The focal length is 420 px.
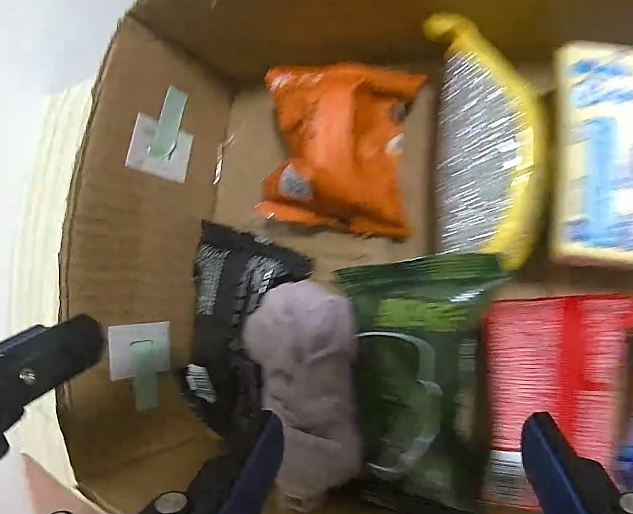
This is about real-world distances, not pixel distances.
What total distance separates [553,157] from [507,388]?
0.320 ft

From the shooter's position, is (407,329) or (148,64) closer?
(407,329)

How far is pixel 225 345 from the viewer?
20.6cm

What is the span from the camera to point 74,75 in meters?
0.454

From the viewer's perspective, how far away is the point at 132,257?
0.196 metres

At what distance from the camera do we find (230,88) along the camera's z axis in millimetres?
243

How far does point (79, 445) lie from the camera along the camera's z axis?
0.537 ft

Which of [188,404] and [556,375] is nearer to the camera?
[556,375]

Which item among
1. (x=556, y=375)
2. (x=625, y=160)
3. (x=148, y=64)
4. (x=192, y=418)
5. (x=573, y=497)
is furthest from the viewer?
(x=192, y=418)

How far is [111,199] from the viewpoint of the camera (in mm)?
185

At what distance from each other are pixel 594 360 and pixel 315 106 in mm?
152

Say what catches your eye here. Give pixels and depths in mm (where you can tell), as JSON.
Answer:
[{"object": "yellow-edged silver pack", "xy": [487, 144], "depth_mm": 154}, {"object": "black snack pack", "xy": [233, 309], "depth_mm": 205}, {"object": "orange pack", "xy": [343, 151], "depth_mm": 161}, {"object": "open cardboard box", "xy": [144, 227], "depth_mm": 202}, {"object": "red pack", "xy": [548, 377], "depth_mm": 141}, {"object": "green pack", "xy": [418, 384]}]

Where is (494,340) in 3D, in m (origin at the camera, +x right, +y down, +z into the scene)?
(0.071, 0.033, 0.157)

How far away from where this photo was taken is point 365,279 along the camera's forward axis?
0.595 ft

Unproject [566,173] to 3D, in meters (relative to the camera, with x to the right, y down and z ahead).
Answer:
(0.088, -0.033, 0.131)

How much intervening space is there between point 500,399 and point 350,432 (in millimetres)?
64

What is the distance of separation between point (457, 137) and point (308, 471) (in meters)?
0.151

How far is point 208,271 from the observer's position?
22.3cm
